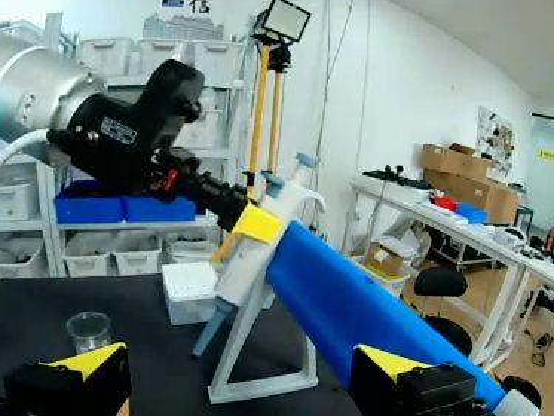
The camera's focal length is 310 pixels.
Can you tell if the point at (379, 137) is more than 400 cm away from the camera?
No
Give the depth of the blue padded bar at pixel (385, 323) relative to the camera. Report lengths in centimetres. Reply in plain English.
Looking through the camera, the blue padded bar at pixel (385, 323) is about 17.6 cm away.
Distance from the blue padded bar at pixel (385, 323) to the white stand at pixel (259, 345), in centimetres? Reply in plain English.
The distance separating the white stand at pixel (259, 345) and the blue padded bar at pixel (385, 323) is roughly 38.3 cm.
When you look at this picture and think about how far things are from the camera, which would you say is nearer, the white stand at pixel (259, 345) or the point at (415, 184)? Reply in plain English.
Looking at the white stand at pixel (259, 345) and the point at (415, 184), the camera sits closer to the white stand at pixel (259, 345).
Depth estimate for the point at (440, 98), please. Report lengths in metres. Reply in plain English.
From the viewpoint of this photo, the point at (440, 98) is 3.064 m away.
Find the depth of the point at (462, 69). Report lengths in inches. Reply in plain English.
In camera coordinates, the point at (462, 69) has a depth of 122.3 in.
